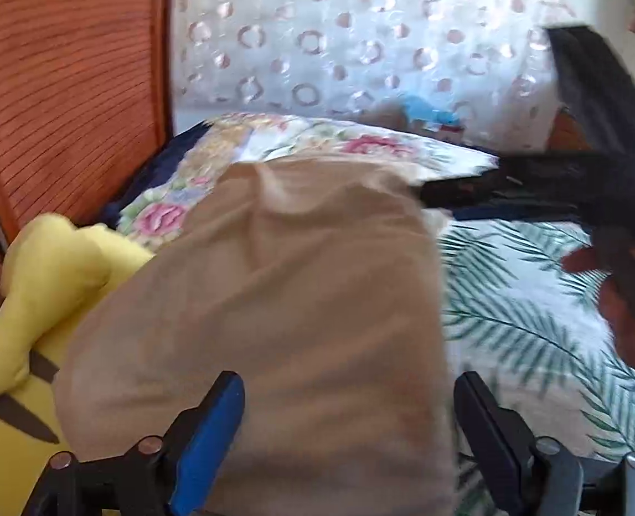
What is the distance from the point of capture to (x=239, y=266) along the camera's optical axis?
0.535 ft

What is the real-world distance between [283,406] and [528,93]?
7.213 feet

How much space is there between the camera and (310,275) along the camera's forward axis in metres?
0.156

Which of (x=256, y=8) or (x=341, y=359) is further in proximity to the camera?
(x=256, y=8)

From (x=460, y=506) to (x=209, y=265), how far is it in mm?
160

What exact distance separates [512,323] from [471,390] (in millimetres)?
121

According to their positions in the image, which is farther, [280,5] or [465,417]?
[280,5]

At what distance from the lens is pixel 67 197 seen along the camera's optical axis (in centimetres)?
59.1

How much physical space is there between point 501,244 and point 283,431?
227 millimetres

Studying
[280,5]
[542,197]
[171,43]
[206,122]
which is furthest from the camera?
[280,5]

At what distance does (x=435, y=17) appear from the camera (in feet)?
4.738

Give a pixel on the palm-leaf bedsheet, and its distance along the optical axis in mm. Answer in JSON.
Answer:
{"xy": [550, 362], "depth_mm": 163}

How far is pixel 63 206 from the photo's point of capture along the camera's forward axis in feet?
1.906

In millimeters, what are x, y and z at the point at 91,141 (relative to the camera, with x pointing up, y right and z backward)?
(285, -534, -643)

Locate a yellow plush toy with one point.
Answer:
[24,316]

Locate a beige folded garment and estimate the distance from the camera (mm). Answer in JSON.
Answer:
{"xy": [273, 340], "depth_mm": 138}

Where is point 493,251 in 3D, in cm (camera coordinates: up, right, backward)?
(0.8, 13.6, -24.2)

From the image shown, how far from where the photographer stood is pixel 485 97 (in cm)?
166.7

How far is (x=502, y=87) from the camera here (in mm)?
1605

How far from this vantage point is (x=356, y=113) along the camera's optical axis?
6.013ft
